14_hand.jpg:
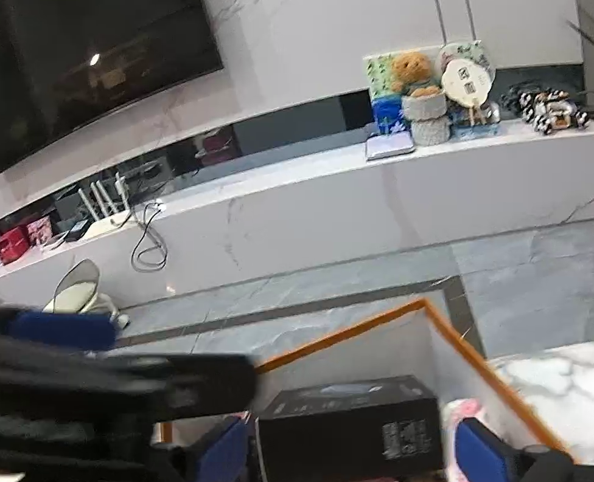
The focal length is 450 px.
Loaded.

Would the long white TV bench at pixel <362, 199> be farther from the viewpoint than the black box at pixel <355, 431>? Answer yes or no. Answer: Yes
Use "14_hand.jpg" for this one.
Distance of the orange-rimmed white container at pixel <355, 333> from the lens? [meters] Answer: 0.33
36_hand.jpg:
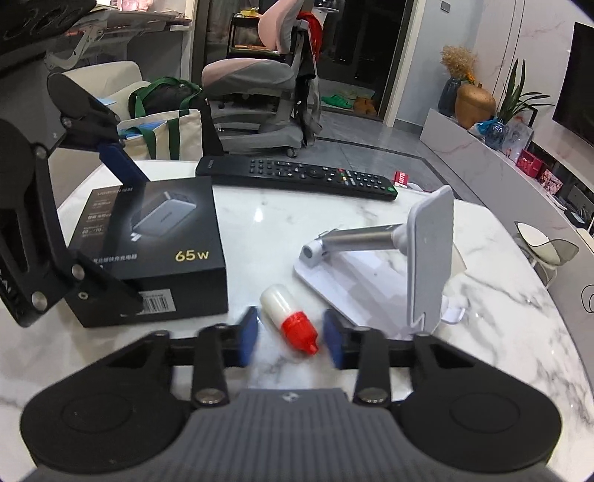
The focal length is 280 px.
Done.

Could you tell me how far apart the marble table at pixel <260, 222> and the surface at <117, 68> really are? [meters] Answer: 0.97
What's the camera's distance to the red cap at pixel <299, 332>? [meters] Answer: 0.16
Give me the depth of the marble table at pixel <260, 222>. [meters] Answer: 0.25
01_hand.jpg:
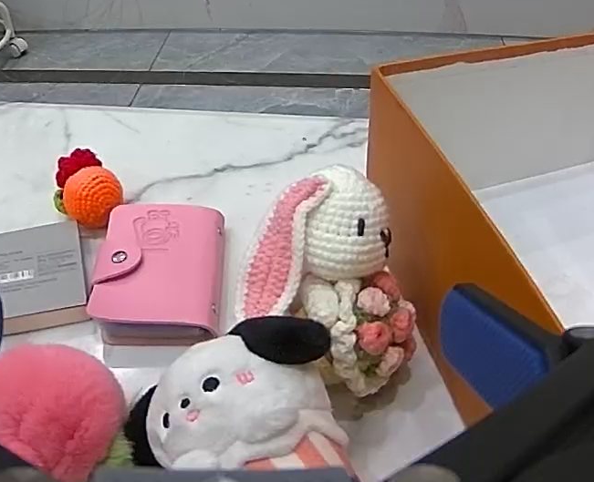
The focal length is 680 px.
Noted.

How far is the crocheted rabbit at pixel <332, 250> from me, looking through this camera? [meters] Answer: 0.33
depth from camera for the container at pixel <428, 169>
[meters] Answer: 0.35
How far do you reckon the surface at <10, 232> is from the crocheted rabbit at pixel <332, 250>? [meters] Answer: 0.24
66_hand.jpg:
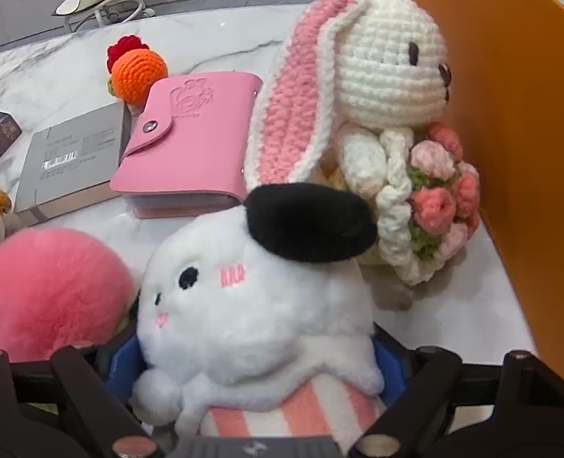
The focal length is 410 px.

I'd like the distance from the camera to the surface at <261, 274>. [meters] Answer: 0.10
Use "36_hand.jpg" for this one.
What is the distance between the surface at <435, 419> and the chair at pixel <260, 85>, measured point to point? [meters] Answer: 1.25
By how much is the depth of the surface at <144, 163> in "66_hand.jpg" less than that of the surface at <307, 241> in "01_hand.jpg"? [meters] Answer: 0.11
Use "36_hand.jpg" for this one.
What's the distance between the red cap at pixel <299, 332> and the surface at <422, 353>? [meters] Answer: 0.09
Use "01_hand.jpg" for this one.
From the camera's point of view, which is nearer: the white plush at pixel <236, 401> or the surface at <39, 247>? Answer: white plush at pixel <236, 401>
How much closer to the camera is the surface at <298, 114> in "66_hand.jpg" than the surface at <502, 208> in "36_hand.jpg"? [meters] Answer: 1.09
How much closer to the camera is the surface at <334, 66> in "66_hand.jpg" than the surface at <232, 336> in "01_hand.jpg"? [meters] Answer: 0.18
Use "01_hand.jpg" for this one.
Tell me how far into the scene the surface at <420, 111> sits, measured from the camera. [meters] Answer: 0.42
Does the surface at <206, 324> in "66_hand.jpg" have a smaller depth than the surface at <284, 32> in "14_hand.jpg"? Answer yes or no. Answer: Yes
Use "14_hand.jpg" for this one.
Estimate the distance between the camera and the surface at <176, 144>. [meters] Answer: 1.68
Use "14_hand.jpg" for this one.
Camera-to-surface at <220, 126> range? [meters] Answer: 1.63
